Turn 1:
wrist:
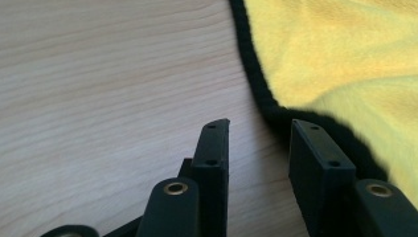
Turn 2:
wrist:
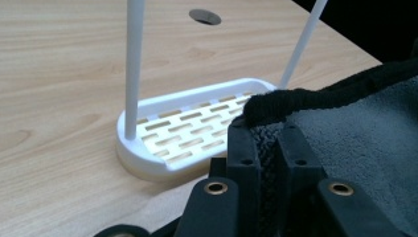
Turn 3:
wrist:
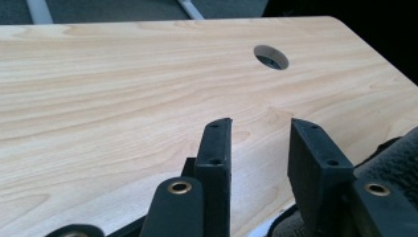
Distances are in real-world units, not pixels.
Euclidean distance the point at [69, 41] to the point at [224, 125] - 0.237 m.
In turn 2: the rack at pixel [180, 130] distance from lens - 0.242 m.
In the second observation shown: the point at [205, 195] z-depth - 0.069 m.
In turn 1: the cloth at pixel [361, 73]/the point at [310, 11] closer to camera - The cloth at pixel [361, 73].
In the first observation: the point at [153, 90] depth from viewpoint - 0.170 m.
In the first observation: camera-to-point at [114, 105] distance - 0.164 m.
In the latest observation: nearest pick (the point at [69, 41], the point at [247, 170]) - The point at [247, 170].
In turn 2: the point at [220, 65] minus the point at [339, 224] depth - 0.296 m.
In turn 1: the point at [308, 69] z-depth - 0.180 m.
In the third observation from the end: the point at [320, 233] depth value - 0.075 m.
